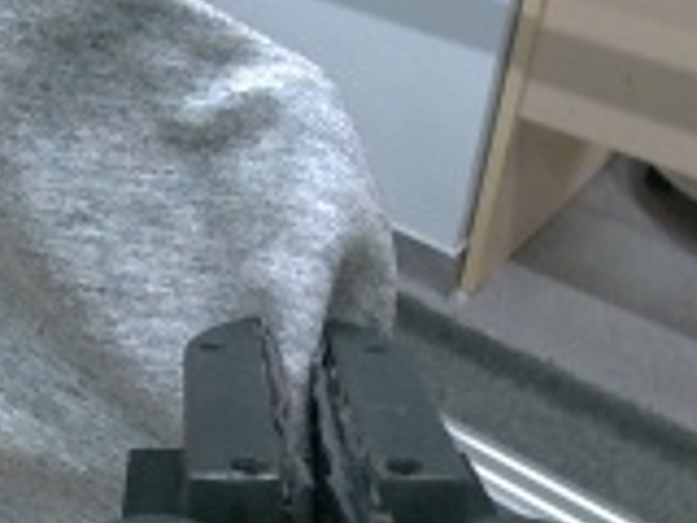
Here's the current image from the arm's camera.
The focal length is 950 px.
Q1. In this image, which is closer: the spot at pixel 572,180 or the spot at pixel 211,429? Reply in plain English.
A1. I'd say the spot at pixel 211,429.

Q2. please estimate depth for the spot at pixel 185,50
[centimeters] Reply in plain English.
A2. I'd say 13.7 cm.

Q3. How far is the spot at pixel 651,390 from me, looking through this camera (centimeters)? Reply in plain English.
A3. Depth: 144.5 cm.

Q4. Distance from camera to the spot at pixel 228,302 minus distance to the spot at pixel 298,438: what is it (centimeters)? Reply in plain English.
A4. Looks like 2.2 cm.

